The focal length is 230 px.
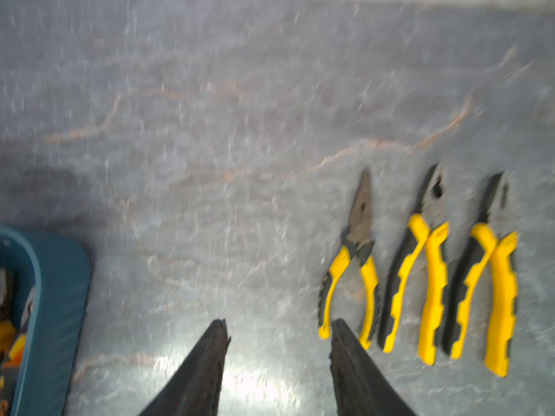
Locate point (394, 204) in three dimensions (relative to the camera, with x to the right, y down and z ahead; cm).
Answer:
(12.3, -0.4, 24.7)

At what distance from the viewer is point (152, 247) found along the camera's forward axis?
26.6 centimetres

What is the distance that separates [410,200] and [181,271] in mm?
259

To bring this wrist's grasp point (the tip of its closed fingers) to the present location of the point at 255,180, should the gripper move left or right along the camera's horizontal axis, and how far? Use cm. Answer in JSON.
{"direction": "left", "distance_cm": 2.5}

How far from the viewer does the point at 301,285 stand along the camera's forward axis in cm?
25.0

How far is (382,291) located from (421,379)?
0.086 metres

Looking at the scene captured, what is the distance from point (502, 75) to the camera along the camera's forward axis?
24.4 centimetres

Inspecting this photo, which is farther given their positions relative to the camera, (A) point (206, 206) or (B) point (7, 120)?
(B) point (7, 120)

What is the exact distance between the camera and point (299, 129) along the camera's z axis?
0.259 meters

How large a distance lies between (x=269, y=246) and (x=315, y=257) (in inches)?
2.02

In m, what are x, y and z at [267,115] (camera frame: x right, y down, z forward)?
(-0.012, -0.099, 0.263)

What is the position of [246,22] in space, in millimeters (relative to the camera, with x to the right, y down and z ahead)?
(-37, -207, 272)

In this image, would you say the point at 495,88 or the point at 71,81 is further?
the point at 71,81

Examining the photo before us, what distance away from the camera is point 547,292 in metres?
0.229

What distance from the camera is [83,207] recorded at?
276 mm

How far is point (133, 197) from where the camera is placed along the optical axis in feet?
0.890

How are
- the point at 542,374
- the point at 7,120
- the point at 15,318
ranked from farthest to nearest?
the point at 7,120
the point at 15,318
the point at 542,374

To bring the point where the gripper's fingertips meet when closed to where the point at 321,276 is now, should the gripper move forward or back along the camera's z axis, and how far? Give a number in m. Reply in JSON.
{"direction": "forward", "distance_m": 0.153}

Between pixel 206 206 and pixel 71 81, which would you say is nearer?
pixel 206 206

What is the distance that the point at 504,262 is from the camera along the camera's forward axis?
21.9cm

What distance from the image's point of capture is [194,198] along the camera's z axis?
0.265 metres

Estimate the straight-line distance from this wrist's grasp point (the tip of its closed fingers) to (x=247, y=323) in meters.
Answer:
0.173

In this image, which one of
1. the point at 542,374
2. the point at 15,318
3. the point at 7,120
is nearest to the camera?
the point at 542,374

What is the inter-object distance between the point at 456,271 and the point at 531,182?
115 mm

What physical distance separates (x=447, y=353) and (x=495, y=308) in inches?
2.41

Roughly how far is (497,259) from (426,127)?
0.449ft

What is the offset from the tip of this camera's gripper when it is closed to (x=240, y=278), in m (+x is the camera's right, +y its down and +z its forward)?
(-0.040, 0.023, 0.159)
